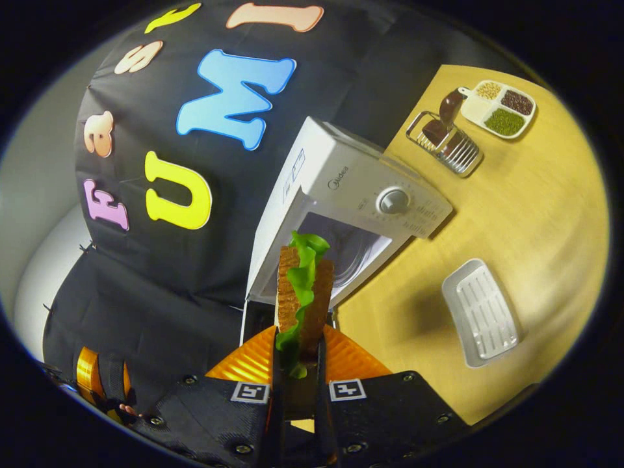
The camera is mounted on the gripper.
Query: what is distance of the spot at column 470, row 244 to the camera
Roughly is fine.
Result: 25 centimetres
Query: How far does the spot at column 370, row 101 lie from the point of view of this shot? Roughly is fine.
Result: 44 centimetres
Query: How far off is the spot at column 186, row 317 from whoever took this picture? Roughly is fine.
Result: 80 centimetres
